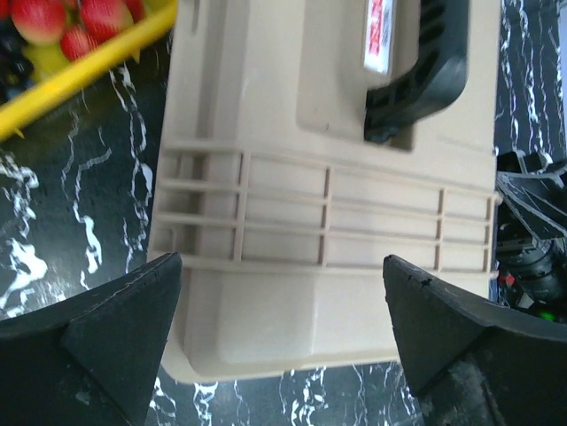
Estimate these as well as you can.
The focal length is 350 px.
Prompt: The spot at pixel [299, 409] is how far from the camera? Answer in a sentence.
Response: I'd estimate 41.8 centimetres.

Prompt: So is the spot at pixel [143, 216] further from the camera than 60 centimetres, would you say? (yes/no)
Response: no

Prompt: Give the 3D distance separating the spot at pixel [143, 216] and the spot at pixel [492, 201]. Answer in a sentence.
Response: That's roughly 30.6 centimetres.

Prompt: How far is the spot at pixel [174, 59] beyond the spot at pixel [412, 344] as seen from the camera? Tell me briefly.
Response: About 6.7 centimetres further away.

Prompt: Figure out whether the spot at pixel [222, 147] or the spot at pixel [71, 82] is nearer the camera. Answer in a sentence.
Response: That would be the spot at pixel [222, 147].

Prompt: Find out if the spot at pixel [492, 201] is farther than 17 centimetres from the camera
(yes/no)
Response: yes

